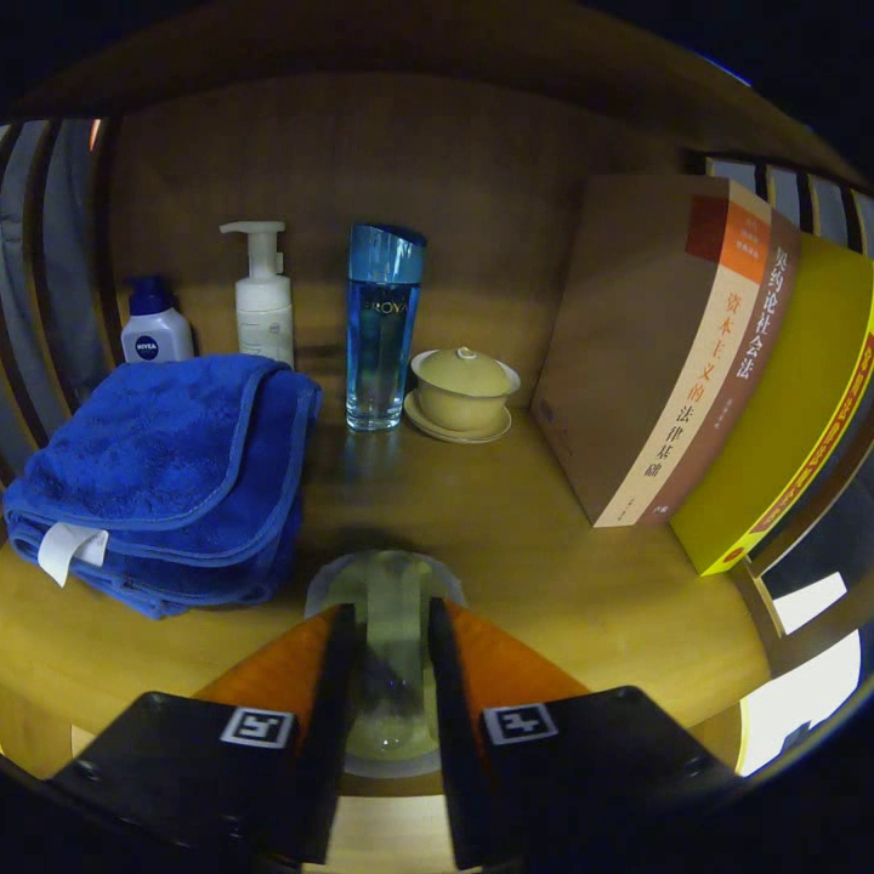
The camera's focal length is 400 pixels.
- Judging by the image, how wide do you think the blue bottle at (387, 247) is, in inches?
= 2
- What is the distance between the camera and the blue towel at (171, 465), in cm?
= 19
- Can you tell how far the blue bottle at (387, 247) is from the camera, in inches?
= 10
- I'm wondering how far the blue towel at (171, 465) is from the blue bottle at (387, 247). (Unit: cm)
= 22
